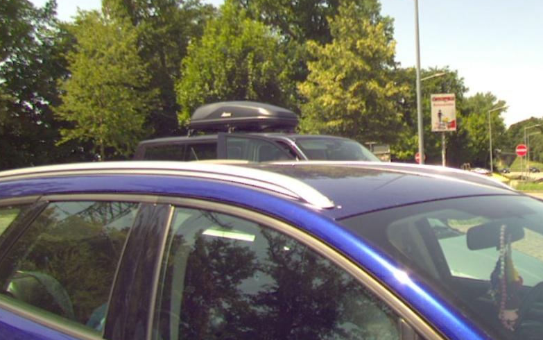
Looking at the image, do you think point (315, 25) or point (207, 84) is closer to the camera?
point (207, 84)

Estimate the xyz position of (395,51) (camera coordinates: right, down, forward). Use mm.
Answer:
(4345, -4008, 23787)

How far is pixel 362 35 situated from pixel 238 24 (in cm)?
1357

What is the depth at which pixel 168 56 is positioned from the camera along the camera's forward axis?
49781 mm

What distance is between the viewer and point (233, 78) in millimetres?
34578

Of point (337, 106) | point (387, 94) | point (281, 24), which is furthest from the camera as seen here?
point (281, 24)

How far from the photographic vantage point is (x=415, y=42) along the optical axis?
26795 millimetres

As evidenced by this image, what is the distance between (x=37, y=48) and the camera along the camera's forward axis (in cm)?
4051

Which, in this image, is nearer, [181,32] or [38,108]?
[38,108]

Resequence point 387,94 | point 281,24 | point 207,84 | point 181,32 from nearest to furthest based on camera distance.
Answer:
point 387,94, point 207,84, point 181,32, point 281,24

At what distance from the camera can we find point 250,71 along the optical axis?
113 feet

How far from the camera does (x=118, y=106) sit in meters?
31.5

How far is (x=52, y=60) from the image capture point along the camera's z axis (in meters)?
39.8

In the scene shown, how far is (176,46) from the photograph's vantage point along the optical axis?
50.7 meters

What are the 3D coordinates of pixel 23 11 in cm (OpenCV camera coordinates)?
(-1529, -955, 4378)

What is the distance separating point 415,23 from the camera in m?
26.7

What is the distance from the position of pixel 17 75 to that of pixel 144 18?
10764 millimetres

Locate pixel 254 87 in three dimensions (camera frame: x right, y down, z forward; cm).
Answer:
(-76, -406, 3482)

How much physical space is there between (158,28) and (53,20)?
701cm

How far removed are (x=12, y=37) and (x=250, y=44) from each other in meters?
12.5

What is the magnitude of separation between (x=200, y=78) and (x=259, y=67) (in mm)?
3121

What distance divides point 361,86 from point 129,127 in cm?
1515

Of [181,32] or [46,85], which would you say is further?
[181,32]
